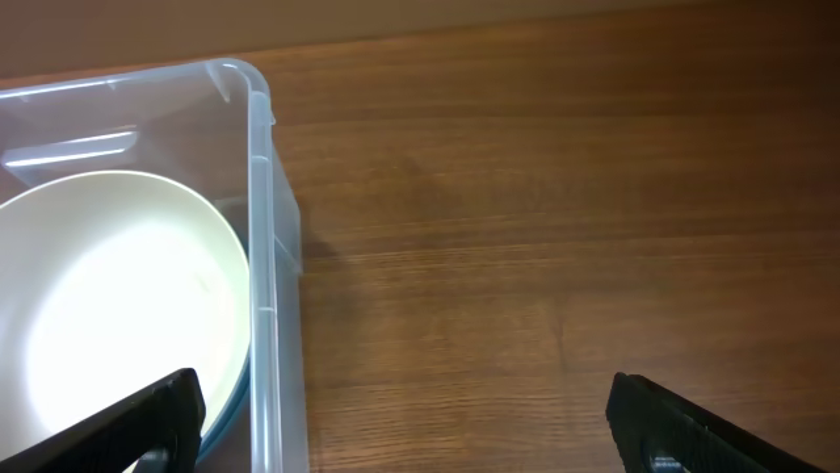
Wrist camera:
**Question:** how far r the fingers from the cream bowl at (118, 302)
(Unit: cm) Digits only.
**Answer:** 28.3

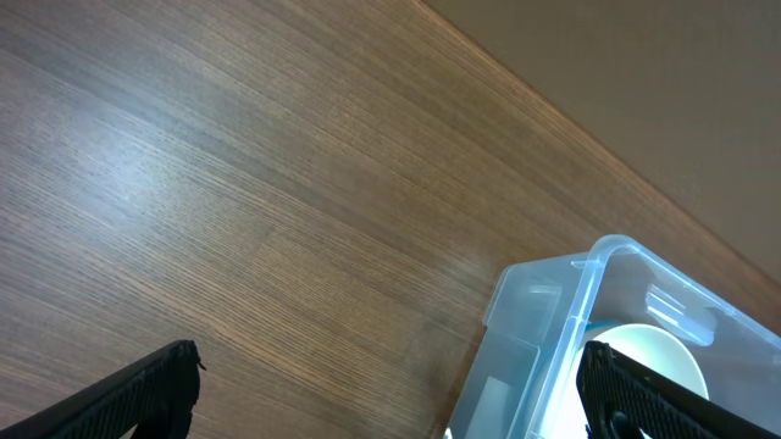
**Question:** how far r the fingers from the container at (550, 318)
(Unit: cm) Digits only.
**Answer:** 23.3

